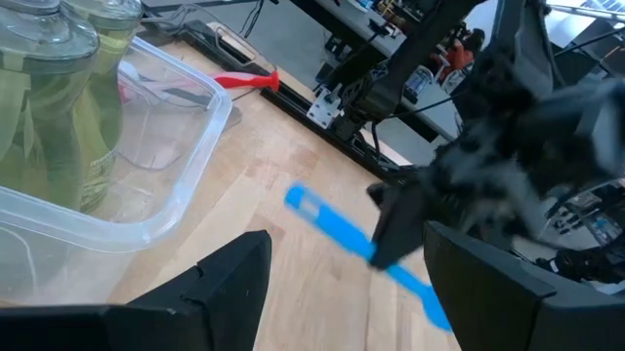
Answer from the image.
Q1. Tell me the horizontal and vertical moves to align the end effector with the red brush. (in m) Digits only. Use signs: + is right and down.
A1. (-0.128, -0.035)

